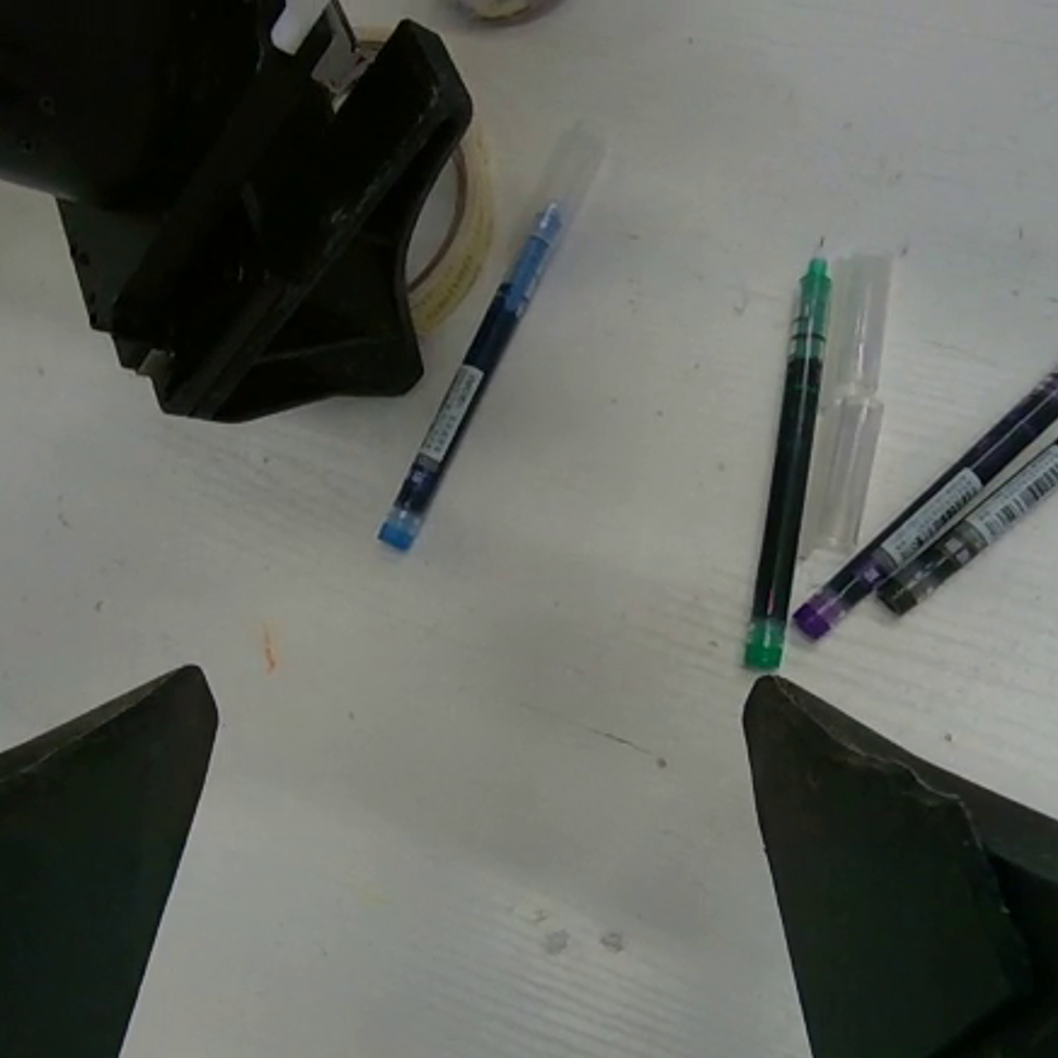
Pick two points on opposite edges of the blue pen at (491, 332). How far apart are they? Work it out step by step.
Actual span ≈ 14.4 cm
Endpoints: (387, 544), (590, 134)
Span in the image = √((590 - 387)² + (544 - 134)²) = 458 px
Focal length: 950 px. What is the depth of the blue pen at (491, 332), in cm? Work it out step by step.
Distance from the camera = focal length × actual span / span in the image = 950 × 14.4 / 458 = 29.9 cm
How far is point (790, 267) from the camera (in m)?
0.27
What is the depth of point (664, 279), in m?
0.28
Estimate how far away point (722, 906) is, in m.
0.24
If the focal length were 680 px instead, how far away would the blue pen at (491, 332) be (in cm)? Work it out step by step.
Distance from the camera = focal length × actual span / span in the image = 680 × 14.4 / 458 = 21.4 cm
